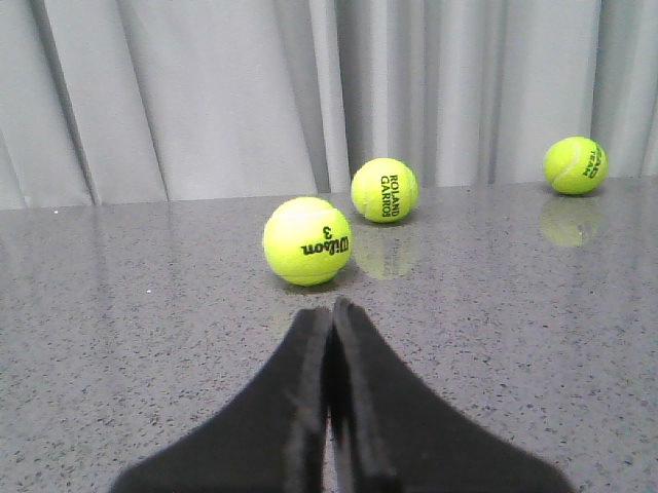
1. how far away is point (557, 290) from the camera in this shot
1: 18.3 cm
2: 36.6 cm
2: 36.6 cm
2. Camera distance of point (469, 87)?
1: 103.9 cm
2: 63.2 cm
2: 63.2 cm
3. Compute the depth of point (390, 352) in camera coordinates.
1: 25.8 cm
2: 9.5 cm
3: 5.7 cm
4: 15.6 cm
2: 9.5 cm
